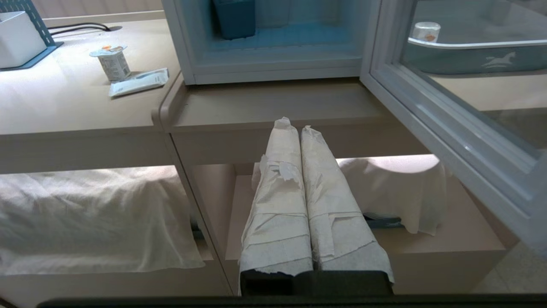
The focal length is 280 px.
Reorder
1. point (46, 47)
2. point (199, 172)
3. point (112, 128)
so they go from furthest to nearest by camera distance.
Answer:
point (46, 47)
point (199, 172)
point (112, 128)

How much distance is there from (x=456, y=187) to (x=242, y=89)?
84.0 centimetres

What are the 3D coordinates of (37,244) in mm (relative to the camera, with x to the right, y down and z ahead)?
(-738, 277, 864)

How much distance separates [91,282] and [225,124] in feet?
2.544

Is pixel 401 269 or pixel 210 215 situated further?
pixel 401 269

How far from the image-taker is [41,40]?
80.0 cm

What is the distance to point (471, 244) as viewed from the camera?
822 mm

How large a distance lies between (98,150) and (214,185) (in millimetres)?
295

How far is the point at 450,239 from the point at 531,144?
0.675 metres

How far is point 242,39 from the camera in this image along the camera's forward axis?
61.9 cm

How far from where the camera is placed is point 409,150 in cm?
52.8

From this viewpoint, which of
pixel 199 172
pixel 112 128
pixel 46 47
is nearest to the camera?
pixel 112 128

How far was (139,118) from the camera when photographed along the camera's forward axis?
50.2cm

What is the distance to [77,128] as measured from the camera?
49.0cm

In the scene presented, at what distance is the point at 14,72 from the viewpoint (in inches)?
27.96

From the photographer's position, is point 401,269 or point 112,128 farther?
point 401,269

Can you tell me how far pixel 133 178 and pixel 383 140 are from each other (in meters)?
0.676

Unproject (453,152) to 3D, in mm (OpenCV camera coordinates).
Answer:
(210, -3, 326)

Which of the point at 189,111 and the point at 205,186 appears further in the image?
the point at 205,186

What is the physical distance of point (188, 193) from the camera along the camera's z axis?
62.2 centimetres

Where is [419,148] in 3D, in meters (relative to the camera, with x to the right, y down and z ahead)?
(0.274, -0.014, 0.524)

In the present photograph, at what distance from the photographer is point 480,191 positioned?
29.4 cm

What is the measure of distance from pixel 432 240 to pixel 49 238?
1171 mm
